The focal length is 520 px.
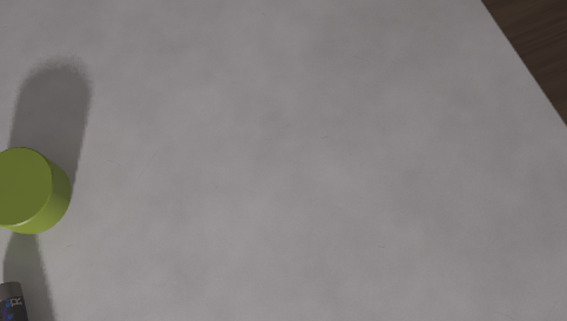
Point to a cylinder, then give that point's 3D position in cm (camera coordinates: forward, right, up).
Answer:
[22,191], at (28.2, -14.9, -1.7)

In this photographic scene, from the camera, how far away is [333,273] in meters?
0.29

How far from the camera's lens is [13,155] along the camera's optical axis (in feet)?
0.95

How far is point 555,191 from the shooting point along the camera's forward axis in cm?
30.6

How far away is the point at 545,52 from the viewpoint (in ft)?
3.32

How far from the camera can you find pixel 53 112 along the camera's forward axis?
12.83 inches

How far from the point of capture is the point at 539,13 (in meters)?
1.04

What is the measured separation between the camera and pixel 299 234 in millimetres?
300

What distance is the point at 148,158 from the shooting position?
12.41 inches
